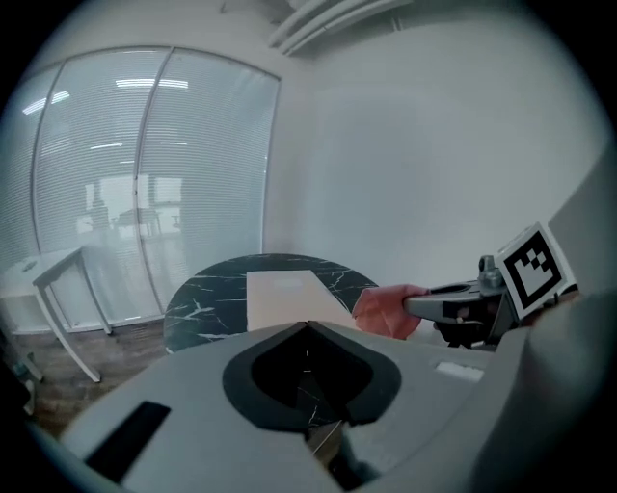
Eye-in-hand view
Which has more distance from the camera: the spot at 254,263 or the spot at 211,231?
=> The more distant is the spot at 211,231.
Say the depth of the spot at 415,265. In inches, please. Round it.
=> I'd estimate 28 inches.
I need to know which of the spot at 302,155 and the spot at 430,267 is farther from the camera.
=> The spot at 302,155 is further.
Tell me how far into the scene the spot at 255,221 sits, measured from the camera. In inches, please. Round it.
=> Somewhere near 54 inches.
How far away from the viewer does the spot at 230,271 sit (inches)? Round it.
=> It's about 23 inches away.
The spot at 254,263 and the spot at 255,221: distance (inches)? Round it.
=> 31 inches
